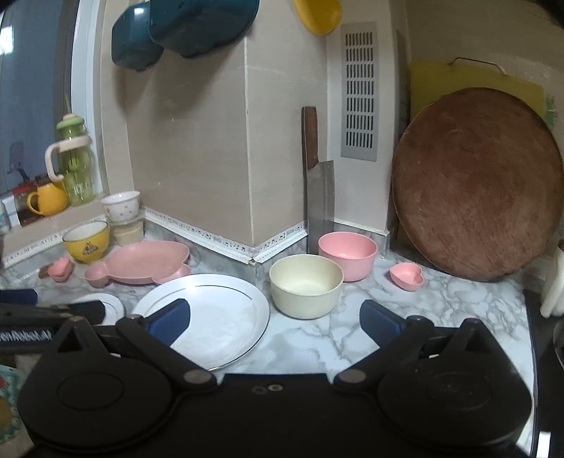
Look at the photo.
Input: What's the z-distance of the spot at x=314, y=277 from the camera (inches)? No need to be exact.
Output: 17 inches
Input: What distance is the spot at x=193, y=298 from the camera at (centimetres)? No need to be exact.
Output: 41 centimetres
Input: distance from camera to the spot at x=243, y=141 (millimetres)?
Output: 365 millimetres
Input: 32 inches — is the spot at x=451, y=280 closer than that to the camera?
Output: yes
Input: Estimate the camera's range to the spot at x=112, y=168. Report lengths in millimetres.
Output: 617 millimetres
